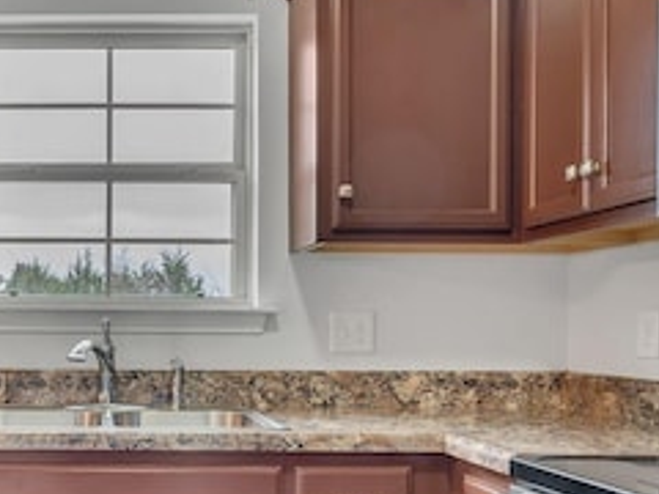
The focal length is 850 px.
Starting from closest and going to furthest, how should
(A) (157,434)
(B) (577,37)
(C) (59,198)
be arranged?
1. (A) (157,434)
2. (B) (577,37)
3. (C) (59,198)

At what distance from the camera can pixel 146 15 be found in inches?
104

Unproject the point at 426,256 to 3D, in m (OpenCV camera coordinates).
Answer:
(0.27, 0.04, 2.73)

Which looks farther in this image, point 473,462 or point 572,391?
point 572,391

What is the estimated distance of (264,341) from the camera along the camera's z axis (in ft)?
8.50

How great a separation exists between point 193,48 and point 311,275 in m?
0.80

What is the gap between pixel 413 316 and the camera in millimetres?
2707

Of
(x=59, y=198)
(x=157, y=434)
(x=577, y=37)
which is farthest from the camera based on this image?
(x=59, y=198)

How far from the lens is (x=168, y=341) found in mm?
2515

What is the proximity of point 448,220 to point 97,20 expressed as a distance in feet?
3.95

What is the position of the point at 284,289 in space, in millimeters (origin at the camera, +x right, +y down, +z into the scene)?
(-147, 132, 2630)

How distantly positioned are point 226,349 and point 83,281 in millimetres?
497

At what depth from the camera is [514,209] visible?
2412 millimetres

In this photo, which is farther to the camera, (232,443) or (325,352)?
(325,352)

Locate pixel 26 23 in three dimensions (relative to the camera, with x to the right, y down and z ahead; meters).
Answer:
(-0.93, -0.69, 2.53)

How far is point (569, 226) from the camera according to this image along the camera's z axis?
2193mm

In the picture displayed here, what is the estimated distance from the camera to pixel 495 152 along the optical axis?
7.89ft

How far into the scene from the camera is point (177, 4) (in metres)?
2.67

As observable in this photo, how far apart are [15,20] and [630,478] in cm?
206

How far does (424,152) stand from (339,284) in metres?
0.51

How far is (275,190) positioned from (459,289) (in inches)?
24.8

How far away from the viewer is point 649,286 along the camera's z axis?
8.07 feet

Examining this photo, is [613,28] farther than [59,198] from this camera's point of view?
No
